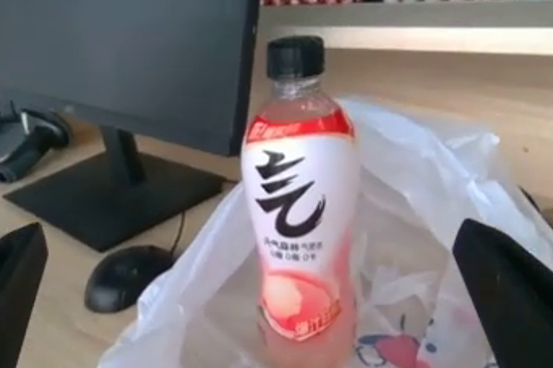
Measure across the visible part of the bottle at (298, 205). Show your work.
Real size: about 6.0 cm
Opposite edges: (248, 205), (355, 205)
Size in the image = 355 - 248 = 107 px
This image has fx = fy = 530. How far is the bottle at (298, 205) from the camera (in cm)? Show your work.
Distance from the camera = focal length * real size / size in the image = 530 * 6.0 / 107 = 29.7 cm
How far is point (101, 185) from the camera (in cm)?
66.6
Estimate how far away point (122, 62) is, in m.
0.51
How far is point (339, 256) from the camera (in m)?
0.31
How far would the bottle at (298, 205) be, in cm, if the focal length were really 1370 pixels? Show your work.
Distance from the camera = focal length * real size / size in the image = 1370 * 6.0 / 107 = 76.8 cm
